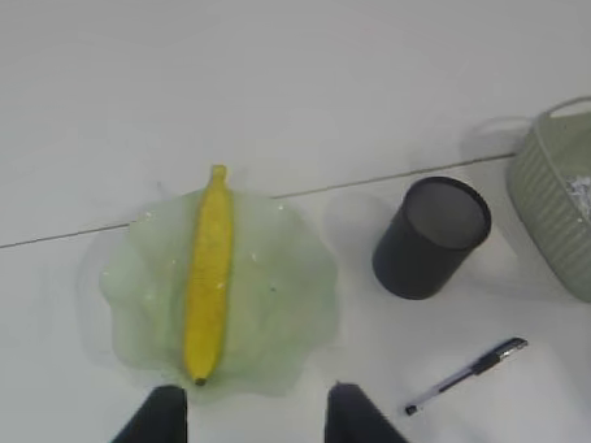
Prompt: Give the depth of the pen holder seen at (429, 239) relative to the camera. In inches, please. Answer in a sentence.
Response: Relative to the camera, the pen holder seen at (429, 239) sits at a depth of 22.0 in.

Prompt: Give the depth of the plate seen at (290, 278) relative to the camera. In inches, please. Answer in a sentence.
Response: Relative to the camera, the plate seen at (290, 278) sits at a depth of 24.6 in.

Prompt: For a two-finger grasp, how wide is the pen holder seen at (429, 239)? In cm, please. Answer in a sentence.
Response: The estimated width of the pen holder seen at (429, 239) is 7.6 cm.

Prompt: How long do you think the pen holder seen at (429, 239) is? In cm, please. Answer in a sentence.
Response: The length of the pen holder seen at (429, 239) is about 12.6 cm.

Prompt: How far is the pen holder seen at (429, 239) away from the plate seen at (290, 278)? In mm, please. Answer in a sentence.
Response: The vector from the pen holder seen at (429, 239) to the plate seen at (290, 278) has a length of 139 mm.

